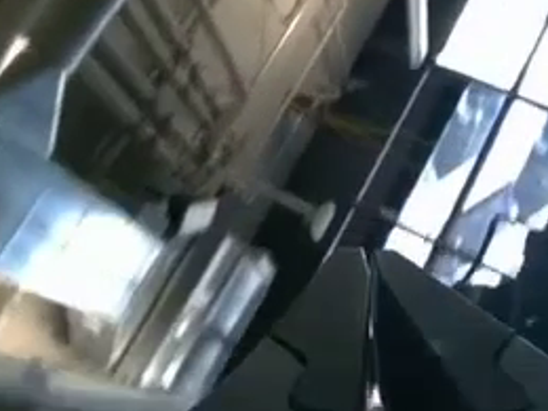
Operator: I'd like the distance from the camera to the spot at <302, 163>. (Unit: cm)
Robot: The depth is 495.1 centimeters.
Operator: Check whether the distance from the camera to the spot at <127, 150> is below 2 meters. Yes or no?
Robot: No.
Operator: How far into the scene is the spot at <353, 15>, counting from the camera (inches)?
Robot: It's about 175.3 inches away.
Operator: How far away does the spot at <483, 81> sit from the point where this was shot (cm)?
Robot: Approximately 447.4 centimeters.
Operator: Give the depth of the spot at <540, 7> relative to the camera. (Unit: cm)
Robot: About 431.5 centimeters.
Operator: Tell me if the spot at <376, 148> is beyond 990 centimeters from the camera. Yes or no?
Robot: No.
